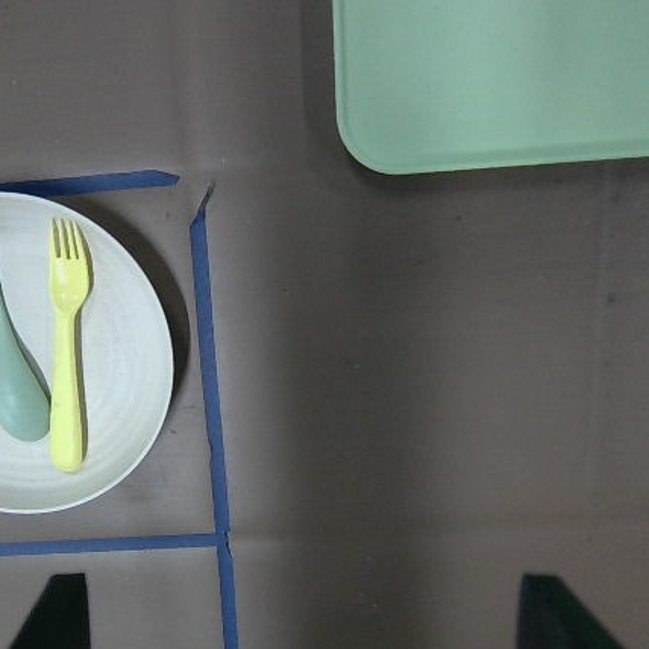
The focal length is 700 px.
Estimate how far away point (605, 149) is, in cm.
39.9
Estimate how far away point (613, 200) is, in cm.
40.8
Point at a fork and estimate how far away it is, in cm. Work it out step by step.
Position in the image: (68, 249)
Edge pixels: (70, 220), (70, 470)
Size in pixels = 470 − 220 = 250 px
True size ≈ 15.9 cm
Distance = focal length × true size / size in pixels = 700 × 15.9 / 250 = 44.5 cm
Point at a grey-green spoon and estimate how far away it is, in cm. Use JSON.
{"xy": [18, 398], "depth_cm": 44.8}
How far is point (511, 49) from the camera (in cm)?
38.9
